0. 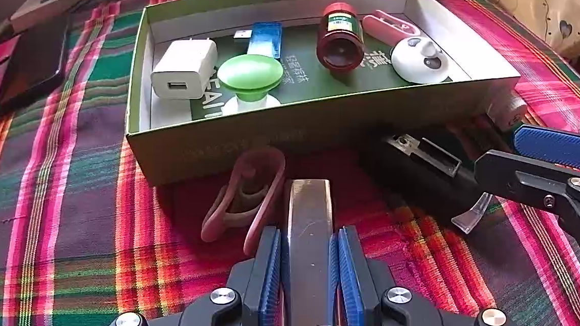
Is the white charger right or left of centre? left
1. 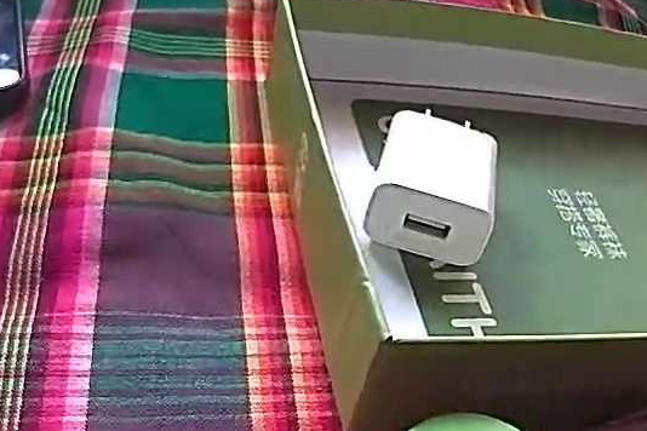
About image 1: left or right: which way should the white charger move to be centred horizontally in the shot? left
